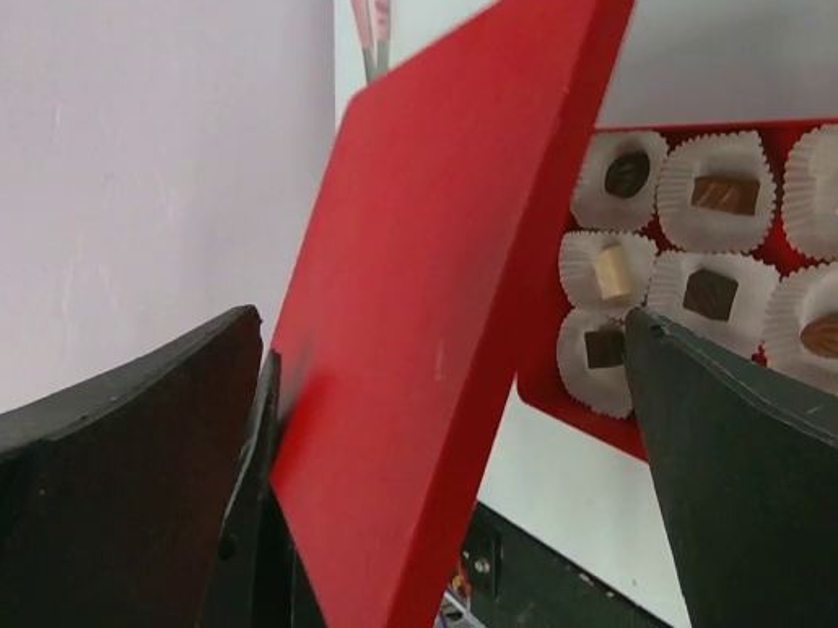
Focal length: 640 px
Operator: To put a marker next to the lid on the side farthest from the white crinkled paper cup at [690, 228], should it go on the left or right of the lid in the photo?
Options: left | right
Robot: left
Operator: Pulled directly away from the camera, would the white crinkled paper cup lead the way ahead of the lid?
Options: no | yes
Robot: yes
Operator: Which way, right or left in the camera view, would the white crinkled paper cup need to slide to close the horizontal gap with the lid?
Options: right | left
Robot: left
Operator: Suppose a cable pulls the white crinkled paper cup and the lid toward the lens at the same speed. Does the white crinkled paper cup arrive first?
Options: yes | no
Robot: no
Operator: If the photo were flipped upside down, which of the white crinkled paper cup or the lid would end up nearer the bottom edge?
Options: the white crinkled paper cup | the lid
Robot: the white crinkled paper cup
